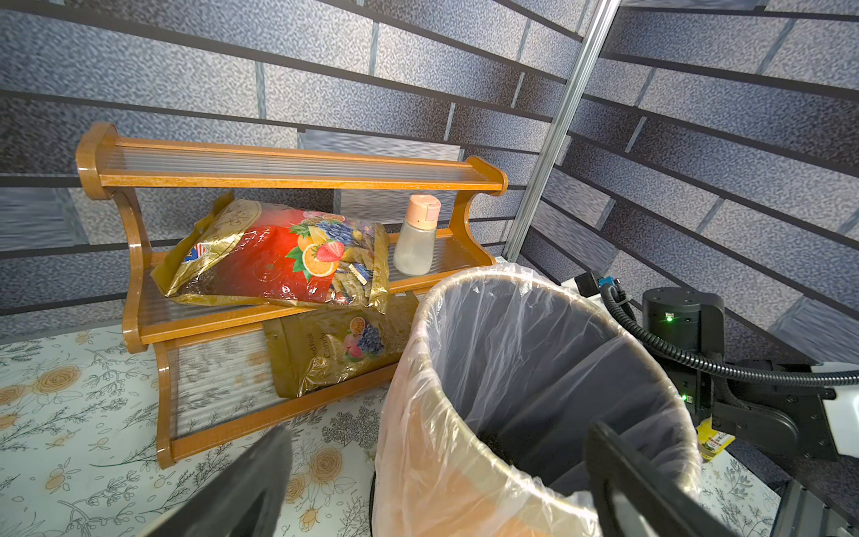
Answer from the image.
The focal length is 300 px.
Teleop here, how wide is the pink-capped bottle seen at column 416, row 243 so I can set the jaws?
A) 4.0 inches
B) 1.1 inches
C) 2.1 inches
C
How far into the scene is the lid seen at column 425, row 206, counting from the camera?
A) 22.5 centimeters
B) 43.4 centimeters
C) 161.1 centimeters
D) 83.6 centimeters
B
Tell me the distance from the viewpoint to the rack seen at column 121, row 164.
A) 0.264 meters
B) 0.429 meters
A
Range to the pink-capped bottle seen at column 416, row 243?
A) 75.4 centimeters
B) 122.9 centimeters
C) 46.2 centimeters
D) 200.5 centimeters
C
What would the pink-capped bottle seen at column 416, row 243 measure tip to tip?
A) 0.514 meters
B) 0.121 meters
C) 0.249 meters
B
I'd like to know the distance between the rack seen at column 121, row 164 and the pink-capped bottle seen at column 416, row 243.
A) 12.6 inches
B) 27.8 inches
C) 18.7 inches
A
